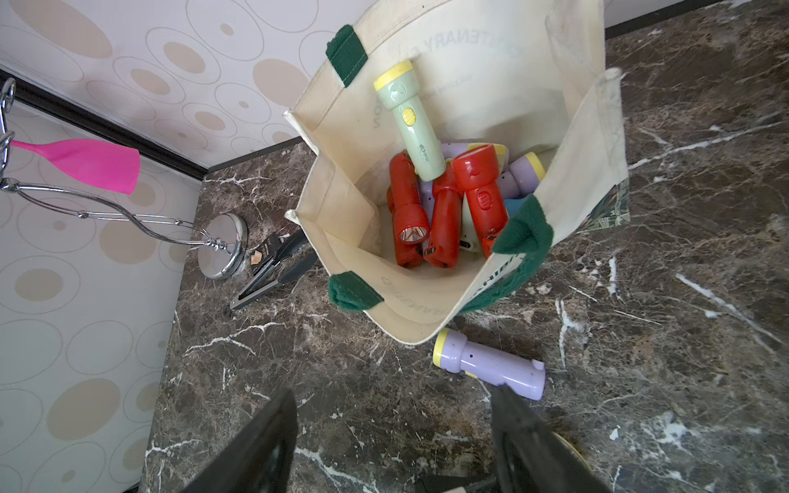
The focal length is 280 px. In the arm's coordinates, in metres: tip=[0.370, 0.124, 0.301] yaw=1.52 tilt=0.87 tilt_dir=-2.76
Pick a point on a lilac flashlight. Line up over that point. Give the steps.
Lilac flashlight: pixel (486, 363)
Going straight down, the gripper lands at: (495, 359)
Gap right in the image: about -0.010 m
Gap up in the image: about -0.005 m
Image right, in the arm's axes = (cos(yaw), sin(yaw)) = (cos(1.52), sin(1.52)) = (0.051, 0.999)
Image up, in the arm's axes = (-sin(yaw), cos(yaw)) = (-0.999, 0.051)
Move = gap right * image right + gap up * image up = -0.010 * (0.051, 0.999) + (-0.005) * (-0.999, 0.051) = (0.004, -0.010) m
New position = tip + move = (0.370, 0.124) + (0.004, -0.010) = (0.374, 0.114) m
Length of the move = sqrt(0.004^2 + (-0.010)^2) = 0.011 m
Lined up before moving (within 0.02 m)? 0.011 < 0.02, so yes
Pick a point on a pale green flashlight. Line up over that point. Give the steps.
Pale green flashlight: pixel (395, 84)
Going straight down, the gripper lands at: (495, 359)
Gap right in the image: about -0.054 m
Gap up in the image: about 0.256 m
Image right, in the arm's axes = (cos(yaw), sin(yaw)) = (cos(1.52), sin(1.52)) = (0.051, 0.999)
Image up, in the arm's axes = (-sin(yaw), cos(yaw)) = (-0.999, 0.051)
Move = gap right * image right + gap up * image up = -0.054 * (0.051, 0.999) + 0.256 * (-0.999, 0.051) = (-0.258, -0.041) m
New position = tip + move = (0.370, 0.124) + (-0.258, -0.041) = (0.112, 0.083) m
Length of the move = sqrt((-0.258)^2 + (-0.041)^2) = 0.261 m
Lined up before moving (within 0.02 m)? 0.261 >= 0.02, so no
